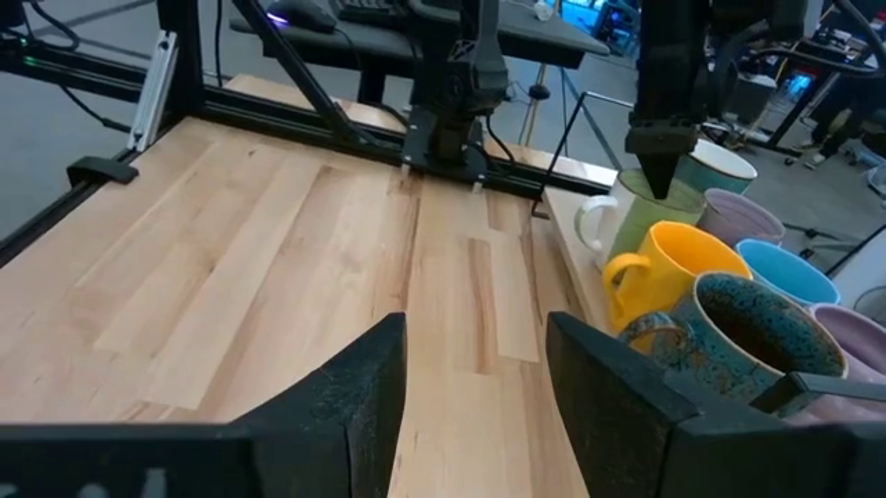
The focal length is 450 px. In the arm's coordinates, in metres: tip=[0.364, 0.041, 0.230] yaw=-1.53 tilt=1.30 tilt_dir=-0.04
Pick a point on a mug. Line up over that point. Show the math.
Mug: pixel (631, 209)
Going straight down, the gripper lands: below the image
Error right in the image ≈ 0.206 m
Error up in the image ≈ 0.293 m
Image right, in the arm's axes = (cos(yaw), sin(yaw)) = (cos(-1.53), sin(-1.53)) = (0.041, -0.999)
Image up, in the arm's axes = (-sin(yaw), cos(yaw)) = (0.999, 0.041)
Move = error right × image right + error up × image up = 0.206 × (0.041, -0.999) + 0.293 × (0.999, 0.041) = (0.301, -0.194) m
New position = tip + move = (0.364, 0.041) + (0.301, -0.194) = (0.665, -0.153) m
Length of the move = √(0.301² + (-0.194)²) = 0.358 m
Lined up before moving (within 0.02 m)? 0.358 ≥ 0.02, so no
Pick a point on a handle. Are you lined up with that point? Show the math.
Handle: pixel (601, 201)
Going straight down, the gripper lands: below the image
Error right in the image ≈ 0.186 m
Error up in the image ≈ 0.315 m
Image right, in the arm's axes = (cos(yaw), sin(yaw)) = (cos(-1.53), sin(-1.53)) = (0.041, -0.999)
Image up, in the arm's axes = (-sin(yaw), cos(yaw)) = (0.999, 0.041)
Move = error right × image right + error up × image up = 0.186 × (0.041, -0.999) + 0.315 × (0.999, 0.041) = (0.322, -0.173) m
New position = tip + move = (0.364, 0.041) + (0.322, -0.173) = (0.686, -0.132) m
Length of the move = √(0.322² + (-0.173)²) = 0.366 m
Lined up (within 0.02 m)? 0.366 ≥ 0.02, so no
